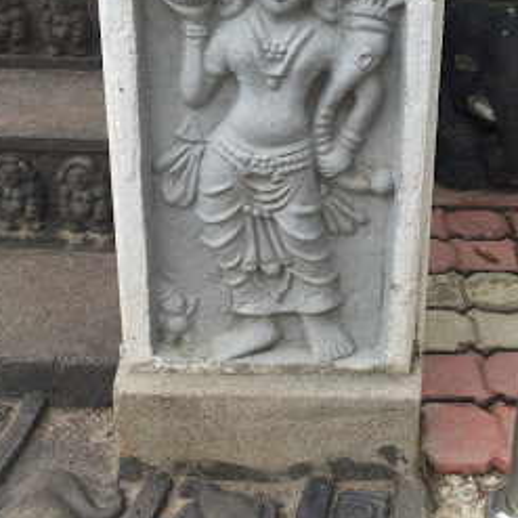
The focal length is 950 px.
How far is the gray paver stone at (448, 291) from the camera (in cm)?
240.4
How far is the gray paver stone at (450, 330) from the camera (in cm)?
224.2
